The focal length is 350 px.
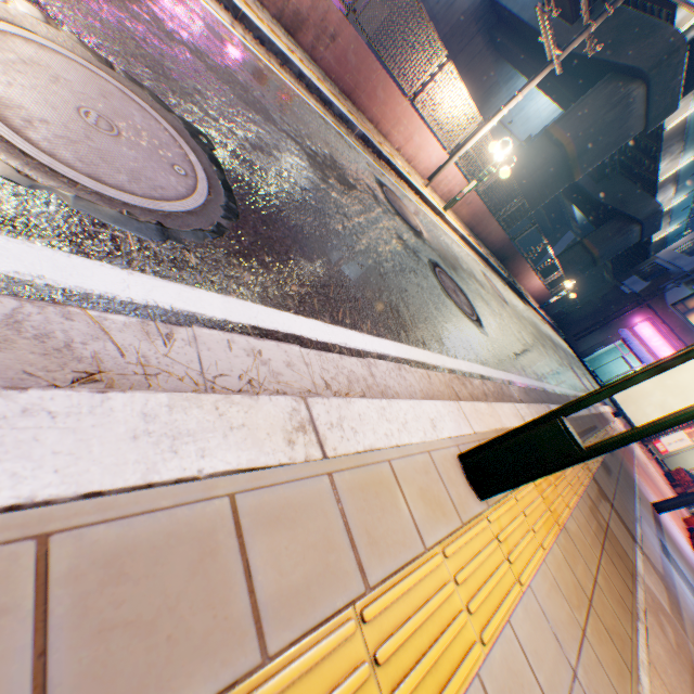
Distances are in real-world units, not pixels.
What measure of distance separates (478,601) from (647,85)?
1992 cm

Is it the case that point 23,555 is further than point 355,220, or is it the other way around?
point 355,220

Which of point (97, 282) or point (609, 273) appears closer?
point (97, 282)

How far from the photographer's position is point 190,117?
2291mm

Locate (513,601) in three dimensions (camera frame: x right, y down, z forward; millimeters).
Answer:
(681, 1041, 1420)

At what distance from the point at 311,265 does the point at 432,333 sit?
1600 mm

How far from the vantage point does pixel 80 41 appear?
186 centimetres

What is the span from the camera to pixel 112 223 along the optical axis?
4.30ft

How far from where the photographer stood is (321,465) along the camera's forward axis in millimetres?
1084

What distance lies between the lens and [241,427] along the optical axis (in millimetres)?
950

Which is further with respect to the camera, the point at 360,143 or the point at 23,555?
the point at 360,143

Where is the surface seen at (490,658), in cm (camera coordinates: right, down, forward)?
(47, 102, 114)

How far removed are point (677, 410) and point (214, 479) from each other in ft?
5.36

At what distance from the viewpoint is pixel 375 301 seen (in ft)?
9.27

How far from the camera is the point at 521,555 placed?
5.54 feet

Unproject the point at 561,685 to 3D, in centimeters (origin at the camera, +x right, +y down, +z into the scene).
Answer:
(82, 130, 133)

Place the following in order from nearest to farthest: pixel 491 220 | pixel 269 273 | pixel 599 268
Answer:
pixel 269 273 → pixel 491 220 → pixel 599 268

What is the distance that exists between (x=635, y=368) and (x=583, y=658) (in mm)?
33060

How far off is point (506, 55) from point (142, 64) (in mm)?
23808

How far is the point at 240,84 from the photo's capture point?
3.54 metres

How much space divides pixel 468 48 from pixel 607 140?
382 inches

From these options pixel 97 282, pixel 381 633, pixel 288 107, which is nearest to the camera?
pixel 381 633

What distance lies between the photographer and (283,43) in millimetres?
5953
